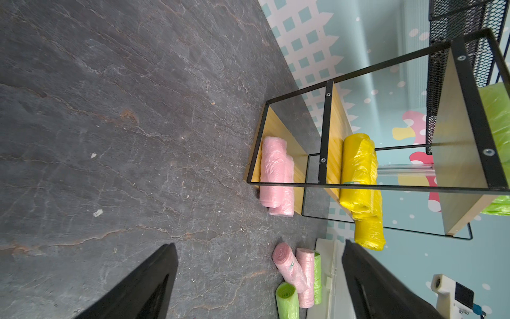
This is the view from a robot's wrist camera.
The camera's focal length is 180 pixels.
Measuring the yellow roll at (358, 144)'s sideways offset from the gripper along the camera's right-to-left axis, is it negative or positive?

negative

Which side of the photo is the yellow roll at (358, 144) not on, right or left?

left

